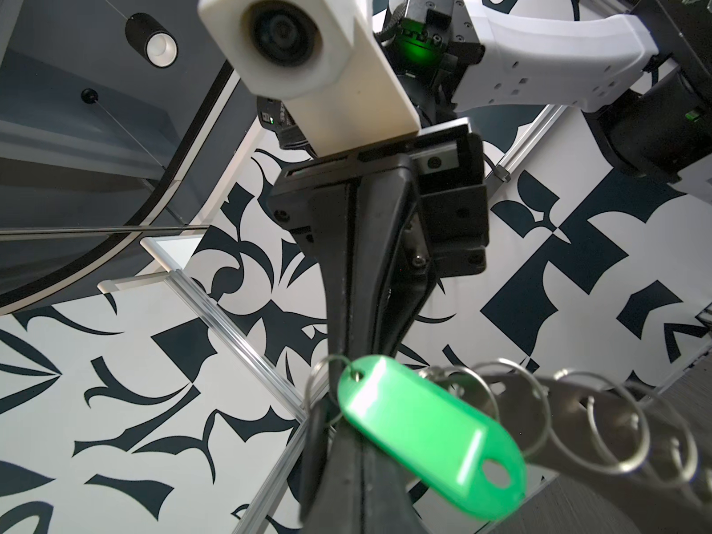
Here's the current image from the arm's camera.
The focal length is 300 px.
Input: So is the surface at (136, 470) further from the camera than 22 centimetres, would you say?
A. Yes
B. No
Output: A
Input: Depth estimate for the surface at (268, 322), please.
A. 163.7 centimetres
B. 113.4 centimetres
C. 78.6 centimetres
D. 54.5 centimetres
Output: C
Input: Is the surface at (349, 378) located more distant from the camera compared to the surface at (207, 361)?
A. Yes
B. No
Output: B
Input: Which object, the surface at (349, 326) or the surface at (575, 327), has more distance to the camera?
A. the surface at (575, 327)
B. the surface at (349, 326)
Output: A
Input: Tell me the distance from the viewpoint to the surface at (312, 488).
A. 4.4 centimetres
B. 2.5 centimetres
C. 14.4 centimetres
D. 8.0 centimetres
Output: D
